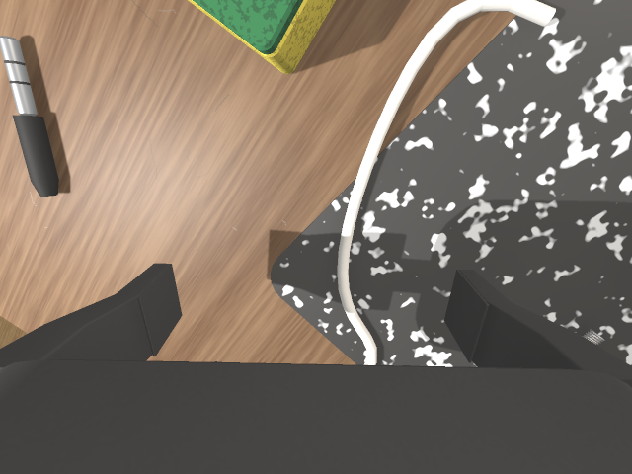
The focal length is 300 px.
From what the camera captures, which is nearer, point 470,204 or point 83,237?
point 470,204

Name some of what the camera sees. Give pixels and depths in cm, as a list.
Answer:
- plug (30, 122): 12.9 cm

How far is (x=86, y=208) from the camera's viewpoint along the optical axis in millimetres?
148

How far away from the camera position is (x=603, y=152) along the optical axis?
0.363 feet

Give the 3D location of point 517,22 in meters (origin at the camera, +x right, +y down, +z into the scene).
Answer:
(0.069, -0.074, 0.102)

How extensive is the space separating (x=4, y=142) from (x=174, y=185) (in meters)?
0.086

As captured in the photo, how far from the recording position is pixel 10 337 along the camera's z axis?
1441 millimetres

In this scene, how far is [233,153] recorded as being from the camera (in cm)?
13.1

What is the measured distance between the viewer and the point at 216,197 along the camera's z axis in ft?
0.453

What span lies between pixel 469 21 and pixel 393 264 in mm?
96

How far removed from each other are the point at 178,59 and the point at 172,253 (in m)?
0.087

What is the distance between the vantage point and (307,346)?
15.8 cm

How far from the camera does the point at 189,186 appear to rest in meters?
0.138

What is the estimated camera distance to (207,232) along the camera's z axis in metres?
0.144

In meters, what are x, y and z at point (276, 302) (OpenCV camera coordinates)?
(-0.020, 0.034, 0.152)

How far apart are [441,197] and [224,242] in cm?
10.1

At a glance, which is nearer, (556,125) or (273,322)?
(556,125)

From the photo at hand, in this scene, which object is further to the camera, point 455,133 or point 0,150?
point 0,150
